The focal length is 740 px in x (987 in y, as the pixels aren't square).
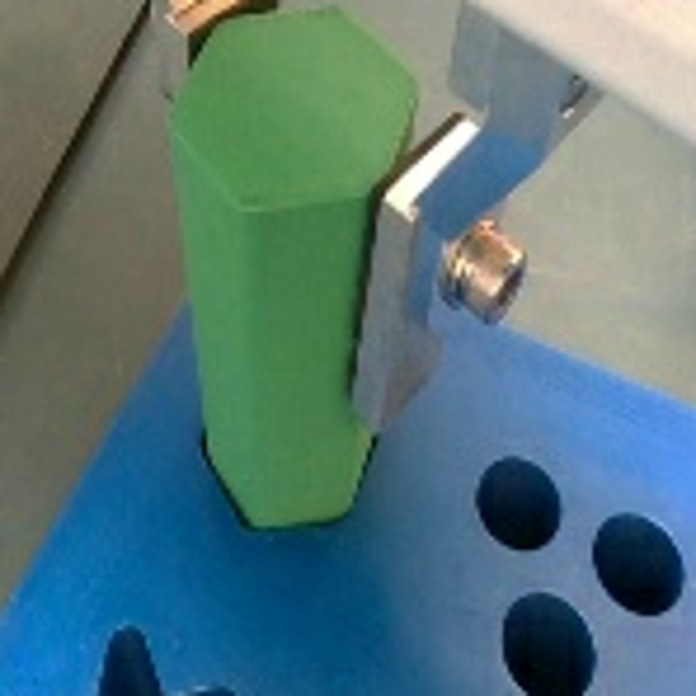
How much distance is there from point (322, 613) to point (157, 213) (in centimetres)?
17.8

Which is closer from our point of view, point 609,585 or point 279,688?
point 279,688

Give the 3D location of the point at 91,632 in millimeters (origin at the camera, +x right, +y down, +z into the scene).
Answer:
(-54, 45, 146)

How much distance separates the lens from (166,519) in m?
0.16

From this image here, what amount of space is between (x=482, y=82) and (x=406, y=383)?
0.141 ft

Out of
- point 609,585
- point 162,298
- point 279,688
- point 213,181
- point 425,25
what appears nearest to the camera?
point 213,181

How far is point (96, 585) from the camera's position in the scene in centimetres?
15.2

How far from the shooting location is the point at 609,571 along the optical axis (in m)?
0.17

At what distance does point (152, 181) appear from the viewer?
302mm

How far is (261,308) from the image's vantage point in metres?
0.12

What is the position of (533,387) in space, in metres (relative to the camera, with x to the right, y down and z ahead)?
(0.044, 0.008, 0.184)

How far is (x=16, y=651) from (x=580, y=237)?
225 millimetres

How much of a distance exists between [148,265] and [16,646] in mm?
151

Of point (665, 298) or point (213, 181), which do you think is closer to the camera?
point (213, 181)

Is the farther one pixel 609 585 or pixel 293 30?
pixel 609 585

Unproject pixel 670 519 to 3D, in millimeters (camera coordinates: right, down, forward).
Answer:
(68, 28, 165)

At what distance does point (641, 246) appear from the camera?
28.6 cm

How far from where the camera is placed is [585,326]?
267 mm

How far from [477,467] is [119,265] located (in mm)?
164

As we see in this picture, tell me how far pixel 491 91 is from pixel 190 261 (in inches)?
2.14

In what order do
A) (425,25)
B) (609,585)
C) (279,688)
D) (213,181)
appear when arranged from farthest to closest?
1. (425,25)
2. (609,585)
3. (279,688)
4. (213,181)

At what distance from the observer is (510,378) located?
0.18m

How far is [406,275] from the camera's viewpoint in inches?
4.38
